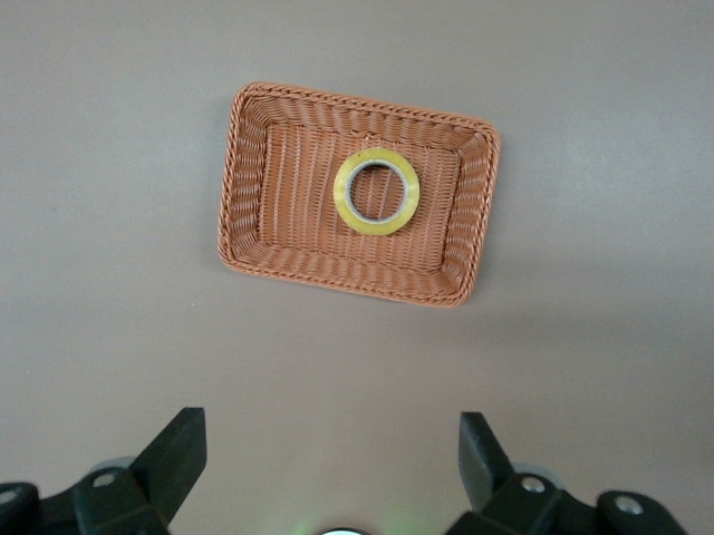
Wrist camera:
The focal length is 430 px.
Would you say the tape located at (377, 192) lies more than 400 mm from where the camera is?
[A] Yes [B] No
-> A
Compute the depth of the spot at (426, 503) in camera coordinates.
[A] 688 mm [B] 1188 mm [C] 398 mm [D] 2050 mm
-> A
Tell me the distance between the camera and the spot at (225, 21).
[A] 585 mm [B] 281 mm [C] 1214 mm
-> A
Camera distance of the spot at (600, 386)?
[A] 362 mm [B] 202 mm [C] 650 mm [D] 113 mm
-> C
